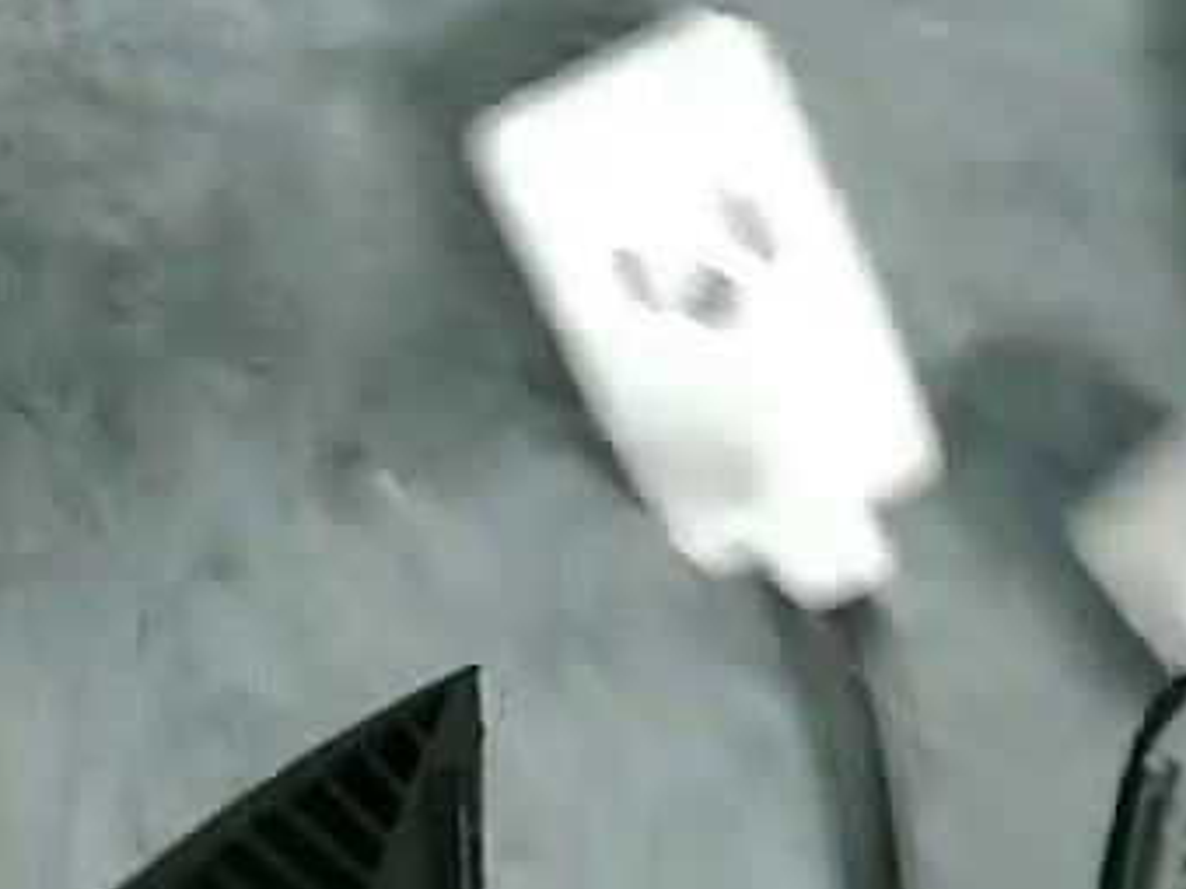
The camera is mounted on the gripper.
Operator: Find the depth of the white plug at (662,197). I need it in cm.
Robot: 15.5 cm from the camera.
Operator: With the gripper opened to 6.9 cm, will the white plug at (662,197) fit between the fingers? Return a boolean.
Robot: true
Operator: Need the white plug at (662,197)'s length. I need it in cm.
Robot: About 6.2 cm, I think.
